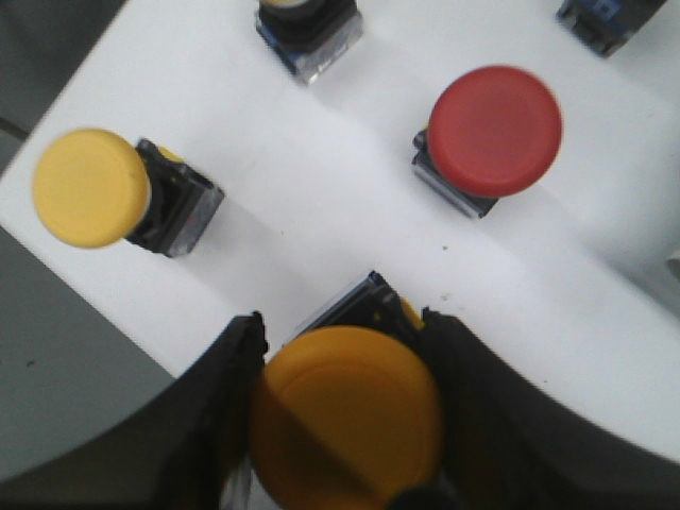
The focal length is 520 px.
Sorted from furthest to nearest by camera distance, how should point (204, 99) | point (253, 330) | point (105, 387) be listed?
point (105, 387)
point (204, 99)
point (253, 330)

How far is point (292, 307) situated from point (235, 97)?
10.0 centimetres

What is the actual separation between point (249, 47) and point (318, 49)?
0.044 metres

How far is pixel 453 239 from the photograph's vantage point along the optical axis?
22.7 centimetres

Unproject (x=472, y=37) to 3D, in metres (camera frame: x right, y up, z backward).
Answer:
(0.057, 0.085, -0.229)

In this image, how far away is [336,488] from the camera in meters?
0.096

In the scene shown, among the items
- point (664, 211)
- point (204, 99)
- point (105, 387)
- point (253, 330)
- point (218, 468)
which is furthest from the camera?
point (105, 387)

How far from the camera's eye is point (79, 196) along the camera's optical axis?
0.166 meters

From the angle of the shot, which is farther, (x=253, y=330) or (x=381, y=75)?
(x=381, y=75)

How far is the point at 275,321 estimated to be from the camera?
23.5cm

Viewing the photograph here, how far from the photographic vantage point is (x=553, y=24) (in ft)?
0.738

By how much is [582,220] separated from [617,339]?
0.168 feet

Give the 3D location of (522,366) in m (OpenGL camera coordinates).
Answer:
(0.077, -0.057, -0.223)

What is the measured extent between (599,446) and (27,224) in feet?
0.852

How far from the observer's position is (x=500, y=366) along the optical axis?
0.314ft

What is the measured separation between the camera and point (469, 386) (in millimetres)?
91

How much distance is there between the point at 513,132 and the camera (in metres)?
0.153

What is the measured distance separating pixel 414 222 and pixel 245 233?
3.01 inches

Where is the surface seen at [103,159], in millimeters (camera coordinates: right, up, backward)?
(-75, 23, -165)

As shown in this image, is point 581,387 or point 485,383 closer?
point 485,383

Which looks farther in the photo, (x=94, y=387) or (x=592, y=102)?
(x=94, y=387)

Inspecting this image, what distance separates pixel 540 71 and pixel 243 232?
14.8 centimetres

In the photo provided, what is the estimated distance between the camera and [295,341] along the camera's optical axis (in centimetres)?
10.6
